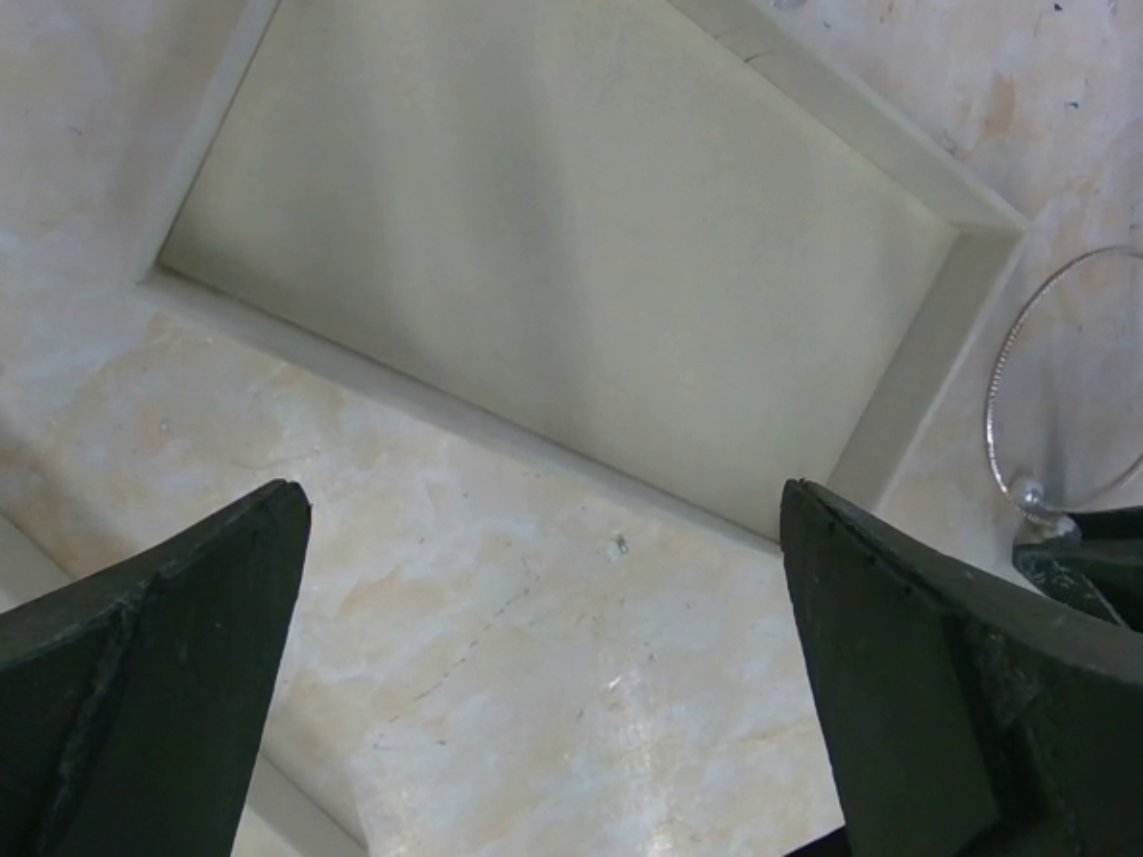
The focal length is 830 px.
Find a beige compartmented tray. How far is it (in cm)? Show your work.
Position in the image: (558, 189)
Endpoints: (234, 40), (964, 347)
Size in pixels = √((964 - 234)² + (347 - 40)²) = 792 px
Real size ≈ 22.9 cm
Depth = focal length · real size / size in pixels = 830 · 22.9 / 792 = 24.0 cm
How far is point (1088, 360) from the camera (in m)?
0.325
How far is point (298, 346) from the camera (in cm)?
21.2
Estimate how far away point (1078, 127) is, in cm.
29.3
